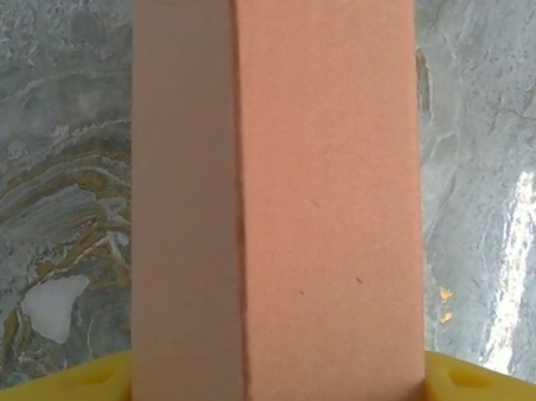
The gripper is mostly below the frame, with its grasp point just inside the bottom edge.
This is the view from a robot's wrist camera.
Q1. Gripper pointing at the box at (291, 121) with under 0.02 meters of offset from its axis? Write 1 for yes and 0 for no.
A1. 0

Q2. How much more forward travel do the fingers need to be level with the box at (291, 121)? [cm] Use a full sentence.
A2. The gripper's remaining advance to be level with the box at (291, 121) is 0.5 centimeters.

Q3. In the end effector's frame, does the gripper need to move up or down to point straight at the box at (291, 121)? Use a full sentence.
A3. In gripper coordinates, pointing straight at the box at (291, 121) requires the gripper to move up.

